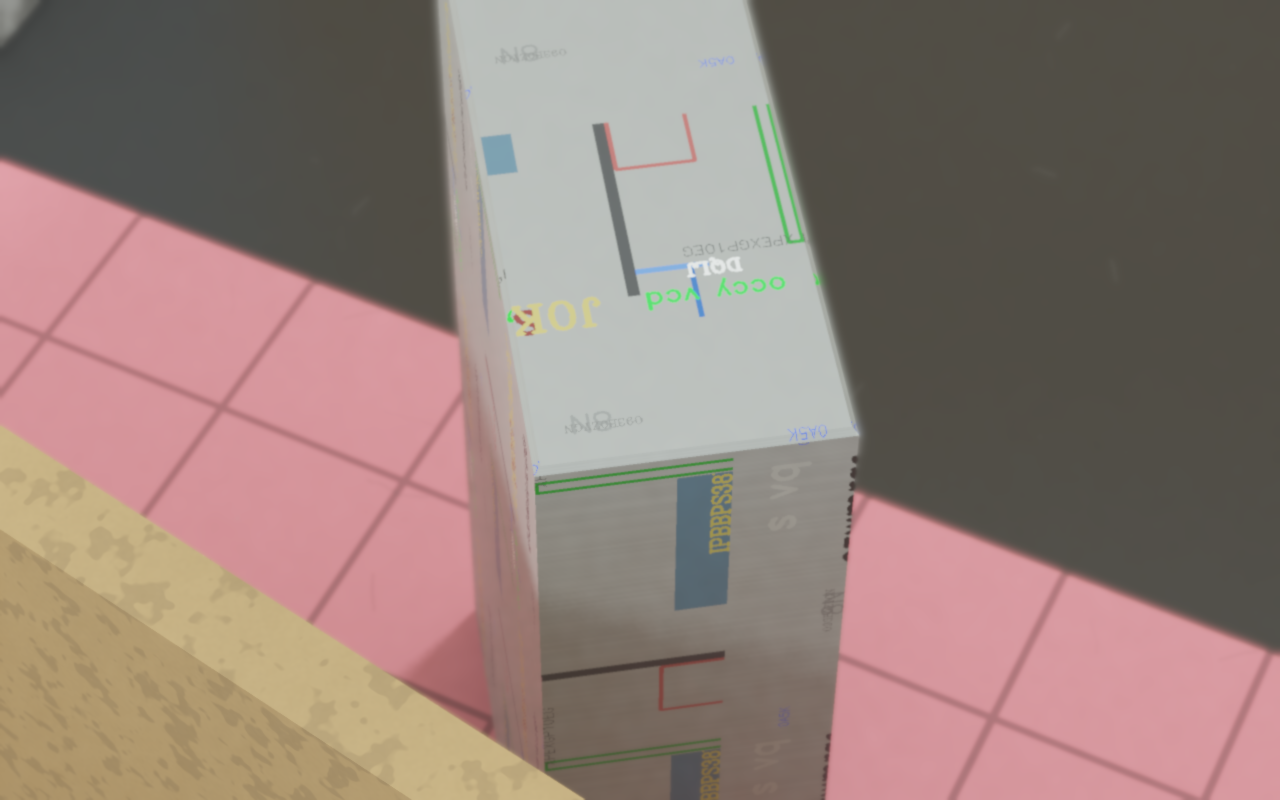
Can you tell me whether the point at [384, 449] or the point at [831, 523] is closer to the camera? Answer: the point at [831, 523]
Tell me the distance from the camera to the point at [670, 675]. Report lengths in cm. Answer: approximately 40.6cm
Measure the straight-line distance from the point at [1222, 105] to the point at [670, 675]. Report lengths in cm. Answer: approximately 138.0cm
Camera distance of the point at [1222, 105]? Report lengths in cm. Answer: approximately 173.8cm
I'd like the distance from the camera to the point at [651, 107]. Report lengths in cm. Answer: approximately 40.4cm
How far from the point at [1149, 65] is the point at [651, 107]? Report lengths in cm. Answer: approximately 138.6cm
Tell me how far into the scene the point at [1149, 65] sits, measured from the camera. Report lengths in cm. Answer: approximately 175.6cm
